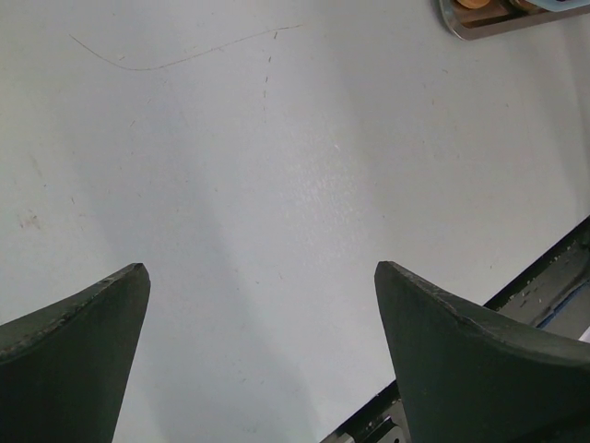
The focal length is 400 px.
Input: How much farther from the camera is pixel (272, 70) than pixel (5, 124)?
Output: About 3.6 in further away.
Input: I want to know how far pixel (292, 312) is from the camera.
Output: Approximately 11.8 in.
Input: Pixel (514, 161): less than 44 in from camera?
Output: yes
Input: Report the depth value at pixel (194, 347).
Output: The depth is 10.1 in.
Input: How far would I have to move to get from pixel (194, 347) to pixel (392, 57) in a straight line?
Output: It's about 11.5 in.
